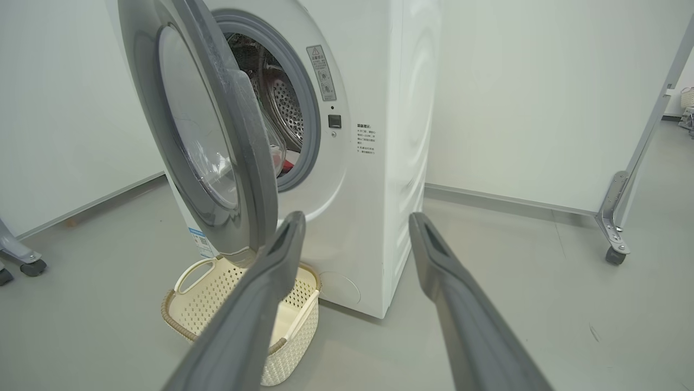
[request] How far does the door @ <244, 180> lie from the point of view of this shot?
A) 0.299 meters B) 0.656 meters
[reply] A
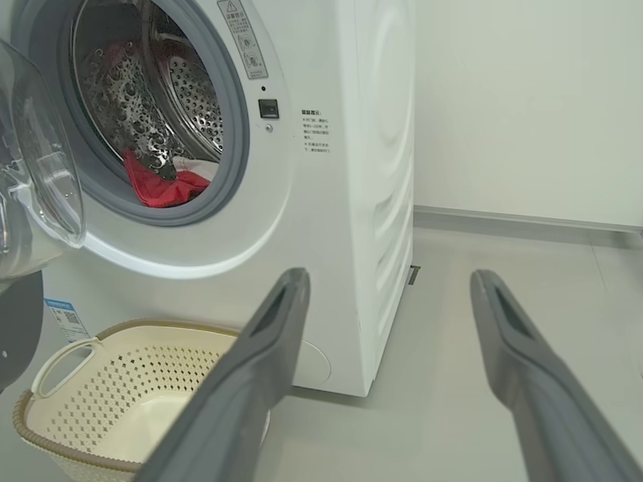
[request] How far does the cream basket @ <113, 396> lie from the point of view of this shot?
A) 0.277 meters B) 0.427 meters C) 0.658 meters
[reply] C
